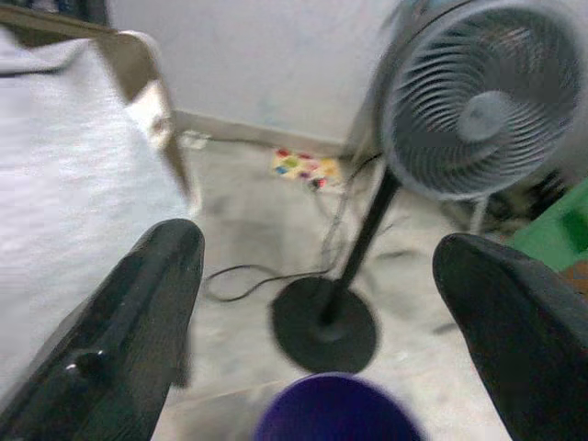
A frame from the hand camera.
<question>What's the camera's distance to the surface at [243, 293]? Reply in plain English.</question>
<answer>The surface at [243, 293] is at a depth of 100.0 cm.</answer>
<question>Distance between the surface at [390, 17] and the surface at [350, 296] please
Reply in plain English.</question>
<answer>The surface at [390, 17] and the surface at [350, 296] sit about 91.6 cm from each other.</answer>
<question>From where this photo was taken, how far away is the surface at [390, 17]? Reply in plain English.</question>
<answer>From the lens, the surface at [390, 17] is about 123.6 cm away.</answer>
<question>Estimate how far from the lens the surface at [551, 288] is. Reply in plain English.</question>
<answer>From the lens, the surface at [551, 288] is about 6.9 cm away.</answer>
<question>The surface at [15, 273] vs the surface at [83, 215], which is nearer the lens? Reply in plain English.</question>
<answer>Between the surface at [15, 273] and the surface at [83, 215], the one closer to the camera is the surface at [15, 273].</answer>
